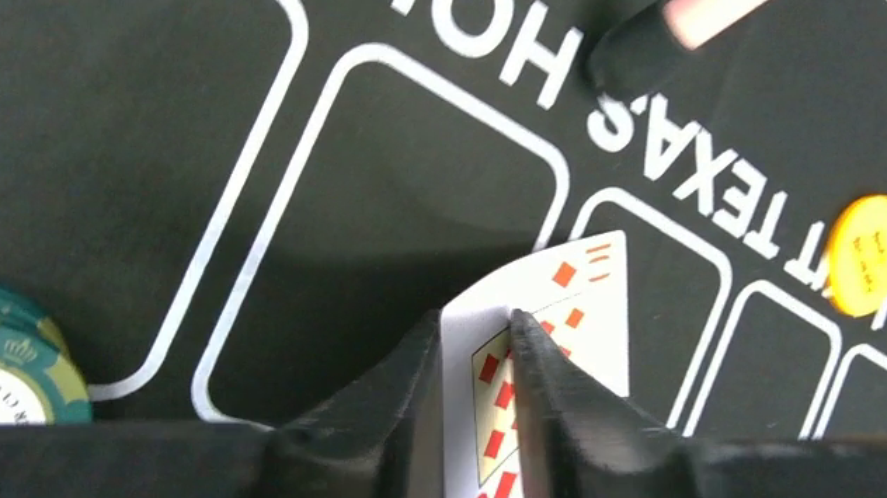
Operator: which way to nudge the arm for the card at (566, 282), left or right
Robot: right
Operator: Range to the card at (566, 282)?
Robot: The depth is 171 mm.
